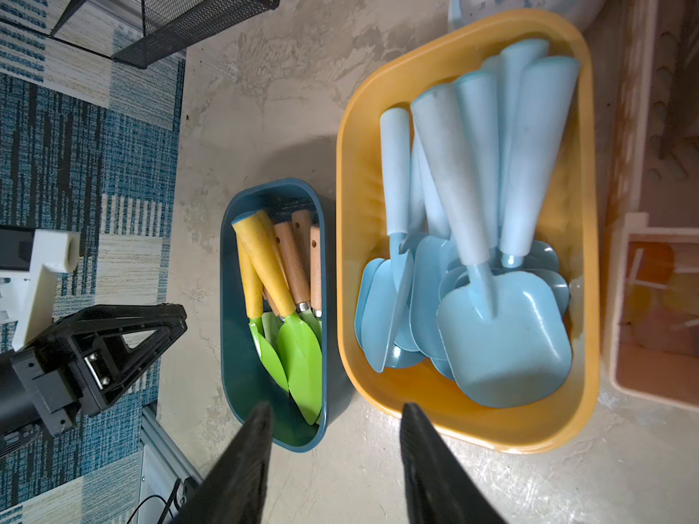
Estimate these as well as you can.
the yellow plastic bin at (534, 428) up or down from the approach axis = down
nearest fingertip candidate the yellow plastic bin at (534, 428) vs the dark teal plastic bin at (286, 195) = yellow plastic bin
